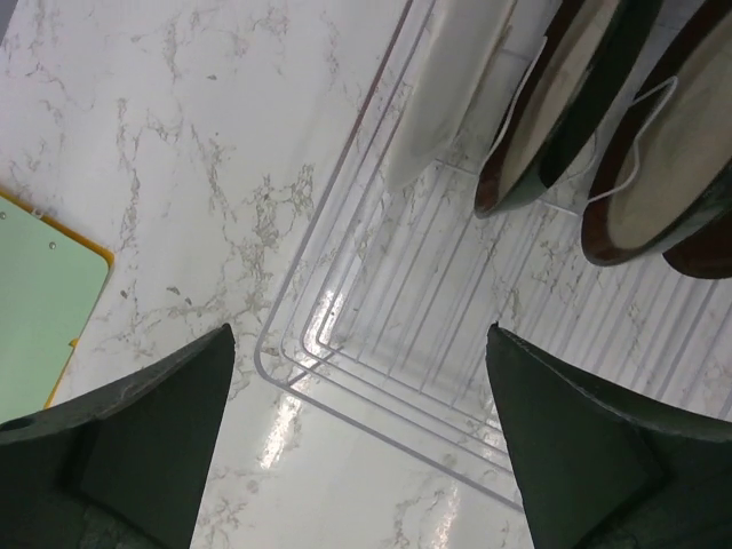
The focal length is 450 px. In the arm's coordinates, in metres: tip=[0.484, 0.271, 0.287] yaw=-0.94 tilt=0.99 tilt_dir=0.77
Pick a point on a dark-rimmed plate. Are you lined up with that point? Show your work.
Dark-rimmed plate: at (544, 151)
Spot straight below the gripper: (419, 329)
Offset right in the picture ≈ 0.081 m
Offset up in the picture ≈ 0.094 m
Picture right, in the arm's axes = (cos(yaw), sin(yaw)) = (cos(-0.94), sin(-0.94)) = (0.590, -0.808)
Picture up, in the arm's axes = (-sin(yaw), cos(yaw)) = (0.808, 0.590)
Move = offset right × picture right + offset up × picture up = 0.081 × (0.590, -0.808) + 0.094 × (0.808, 0.590) = (0.124, -0.010) m
Goal = tip + move = (0.484, 0.271) + (0.124, -0.010) = (0.608, 0.261) m
Distance to move = √(0.124² + (-0.010)²) = 0.124 m
Lined up (within 0.02 m)? 0.124 ≥ 0.02, so no
